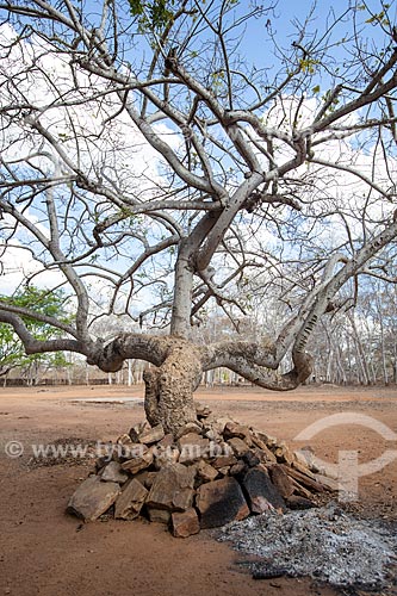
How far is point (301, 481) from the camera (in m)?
4.281
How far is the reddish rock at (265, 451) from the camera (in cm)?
434.2
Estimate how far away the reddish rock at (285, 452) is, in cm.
444.1
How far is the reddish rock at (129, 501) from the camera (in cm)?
368.9
